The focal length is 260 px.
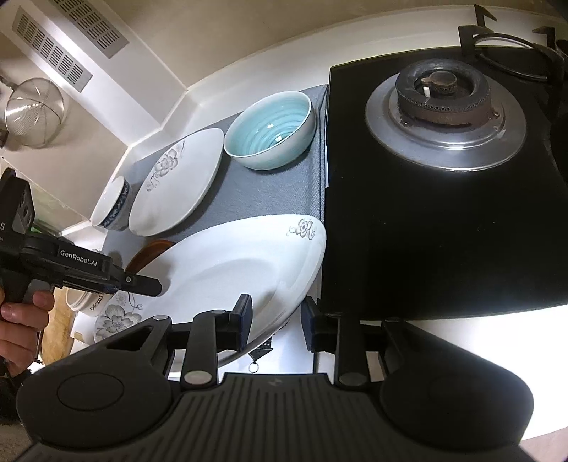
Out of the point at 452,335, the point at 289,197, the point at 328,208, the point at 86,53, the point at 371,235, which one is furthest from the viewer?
the point at 86,53

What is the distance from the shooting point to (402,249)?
0.646 ft

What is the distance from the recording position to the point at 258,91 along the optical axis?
457 mm

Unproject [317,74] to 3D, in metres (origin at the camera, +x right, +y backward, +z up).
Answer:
(0.070, -0.389, 0.279)

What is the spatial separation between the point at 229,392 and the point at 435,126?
0.916 feet

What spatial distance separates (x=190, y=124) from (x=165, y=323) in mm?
571

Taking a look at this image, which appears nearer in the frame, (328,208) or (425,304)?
(425,304)

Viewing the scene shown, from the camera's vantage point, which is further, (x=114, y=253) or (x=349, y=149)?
(x=114, y=253)

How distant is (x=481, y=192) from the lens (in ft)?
0.583

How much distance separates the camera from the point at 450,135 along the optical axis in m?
0.205

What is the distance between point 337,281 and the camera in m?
0.213

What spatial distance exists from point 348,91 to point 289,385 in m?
0.377

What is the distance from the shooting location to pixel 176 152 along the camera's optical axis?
0.448m

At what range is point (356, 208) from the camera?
0.772 ft

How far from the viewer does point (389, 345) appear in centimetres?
7.5

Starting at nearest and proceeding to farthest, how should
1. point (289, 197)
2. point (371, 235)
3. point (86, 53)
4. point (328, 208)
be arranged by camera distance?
1. point (371, 235)
2. point (328, 208)
3. point (289, 197)
4. point (86, 53)

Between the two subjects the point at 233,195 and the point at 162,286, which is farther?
the point at 233,195

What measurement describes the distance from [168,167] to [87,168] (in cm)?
23.0

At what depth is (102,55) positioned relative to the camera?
0.349 meters

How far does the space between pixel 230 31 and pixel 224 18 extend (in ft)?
0.113

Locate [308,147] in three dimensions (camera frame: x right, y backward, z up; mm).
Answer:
(38, -302, 108)

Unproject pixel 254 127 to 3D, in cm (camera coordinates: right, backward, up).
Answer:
(-3.2, -33.9, 15.0)

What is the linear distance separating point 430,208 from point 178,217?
0.307 metres
